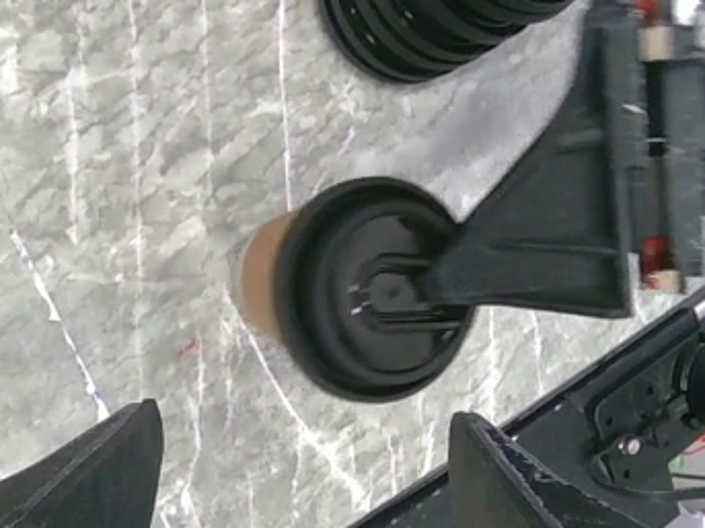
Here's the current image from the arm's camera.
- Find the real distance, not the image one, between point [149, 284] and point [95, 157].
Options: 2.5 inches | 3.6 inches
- 2.5 inches
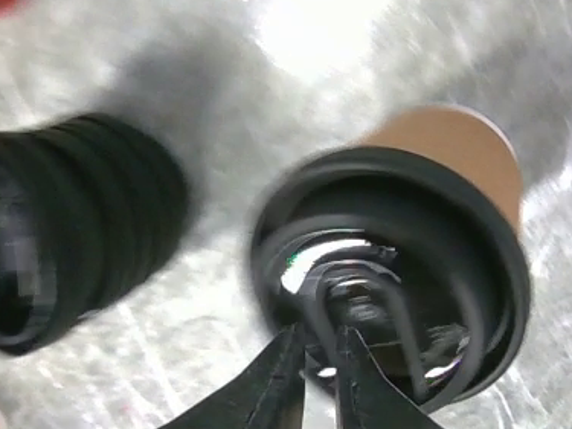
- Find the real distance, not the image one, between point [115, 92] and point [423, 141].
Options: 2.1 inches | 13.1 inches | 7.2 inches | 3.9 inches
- 7.2 inches
